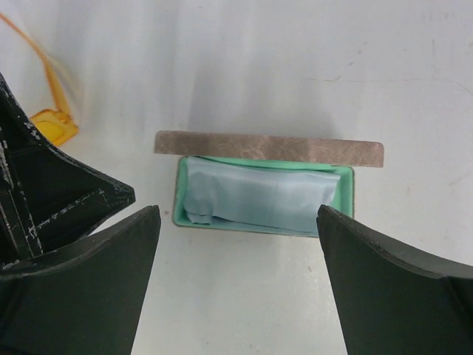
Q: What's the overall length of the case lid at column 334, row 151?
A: 15.6 centimeters.
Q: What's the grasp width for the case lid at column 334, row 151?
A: 1.5 centimeters.
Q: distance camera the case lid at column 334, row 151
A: 19.3 centimeters.
